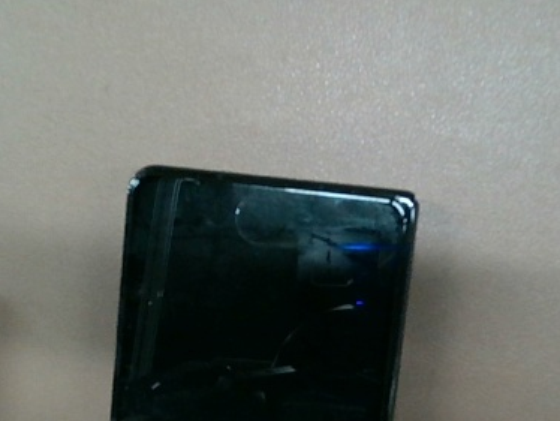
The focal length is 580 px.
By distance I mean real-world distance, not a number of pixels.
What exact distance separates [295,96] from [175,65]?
0.032 meters

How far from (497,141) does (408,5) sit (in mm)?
39

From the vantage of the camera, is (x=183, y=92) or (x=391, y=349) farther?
(x=183, y=92)

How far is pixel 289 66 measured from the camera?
5.79 inches

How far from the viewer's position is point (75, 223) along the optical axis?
157 mm

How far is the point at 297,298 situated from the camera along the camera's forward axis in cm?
13.3

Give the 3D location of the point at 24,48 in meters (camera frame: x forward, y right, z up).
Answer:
(0.158, -0.066, 0.042)

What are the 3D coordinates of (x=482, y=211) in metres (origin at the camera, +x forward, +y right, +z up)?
(0.141, 0.050, 0.000)

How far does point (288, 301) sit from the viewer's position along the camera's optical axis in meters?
0.133

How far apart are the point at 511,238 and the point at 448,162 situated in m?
0.024

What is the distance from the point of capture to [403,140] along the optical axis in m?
0.143

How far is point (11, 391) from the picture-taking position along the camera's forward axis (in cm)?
16.1

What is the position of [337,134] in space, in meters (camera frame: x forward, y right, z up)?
(0.146, 0.014, 0.019)

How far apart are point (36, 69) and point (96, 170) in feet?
0.099

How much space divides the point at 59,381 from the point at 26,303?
0.023 meters

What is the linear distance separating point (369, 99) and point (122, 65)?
0.063 m

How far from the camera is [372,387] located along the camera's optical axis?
0.428 ft

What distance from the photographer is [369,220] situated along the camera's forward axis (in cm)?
13.0

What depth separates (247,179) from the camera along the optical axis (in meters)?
0.136

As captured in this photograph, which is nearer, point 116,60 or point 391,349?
point 391,349
